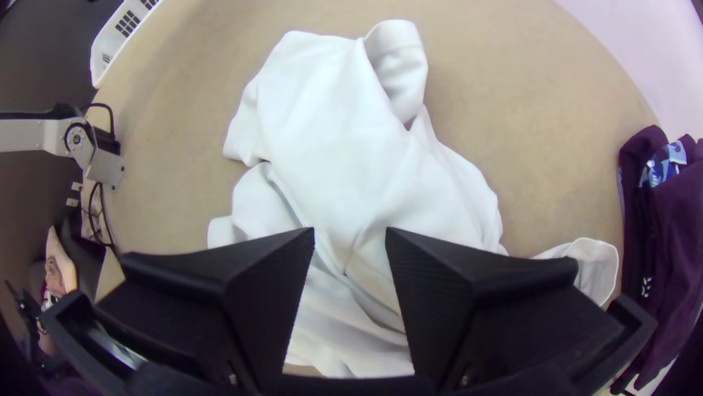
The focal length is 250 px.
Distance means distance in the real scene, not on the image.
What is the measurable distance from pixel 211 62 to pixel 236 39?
1.77 inches

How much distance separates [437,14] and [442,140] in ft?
0.55

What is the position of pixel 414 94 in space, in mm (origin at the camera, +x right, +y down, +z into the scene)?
(41, -48, 157)

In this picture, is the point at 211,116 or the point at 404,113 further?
the point at 211,116

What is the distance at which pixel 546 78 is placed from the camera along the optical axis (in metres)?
0.22

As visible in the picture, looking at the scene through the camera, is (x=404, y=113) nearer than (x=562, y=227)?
Yes

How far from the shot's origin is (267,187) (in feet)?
0.54

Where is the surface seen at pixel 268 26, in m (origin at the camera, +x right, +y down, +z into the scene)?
(-0.108, -0.184, 0.276)

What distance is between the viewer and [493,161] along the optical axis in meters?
0.21

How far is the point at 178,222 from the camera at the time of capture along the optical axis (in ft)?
0.77

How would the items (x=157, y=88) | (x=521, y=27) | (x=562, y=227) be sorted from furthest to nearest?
(x=157, y=88) > (x=521, y=27) > (x=562, y=227)

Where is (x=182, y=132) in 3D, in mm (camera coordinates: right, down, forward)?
(-209, -44, 258)

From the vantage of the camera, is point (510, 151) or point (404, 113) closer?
point (404, 113)

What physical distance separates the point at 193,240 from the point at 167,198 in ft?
0.22

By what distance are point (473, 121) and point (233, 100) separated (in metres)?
0.26

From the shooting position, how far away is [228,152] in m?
0.23

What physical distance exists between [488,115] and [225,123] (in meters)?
0.28

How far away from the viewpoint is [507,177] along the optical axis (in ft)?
0.68

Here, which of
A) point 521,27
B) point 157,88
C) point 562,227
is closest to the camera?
point 562,227

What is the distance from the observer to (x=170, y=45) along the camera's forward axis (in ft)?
0.99

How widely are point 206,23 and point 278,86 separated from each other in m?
0.27

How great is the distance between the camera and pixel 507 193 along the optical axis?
20.3 centimetres

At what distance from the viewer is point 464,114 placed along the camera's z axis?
0.732 ft
